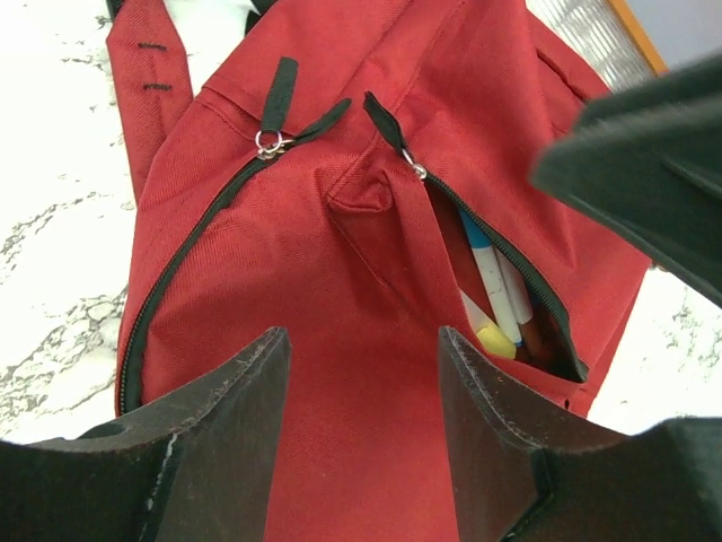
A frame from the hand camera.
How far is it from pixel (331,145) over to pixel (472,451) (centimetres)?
I'd say 19.1 centimetres.
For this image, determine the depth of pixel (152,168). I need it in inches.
The depth is 9.5 inches.
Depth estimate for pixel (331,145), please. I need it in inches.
9.8 inches, roughly.
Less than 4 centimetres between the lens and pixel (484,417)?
No
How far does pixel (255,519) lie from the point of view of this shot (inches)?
That's 4.3 inches.
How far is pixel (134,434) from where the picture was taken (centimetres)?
Depth: 7.1 centimetres.
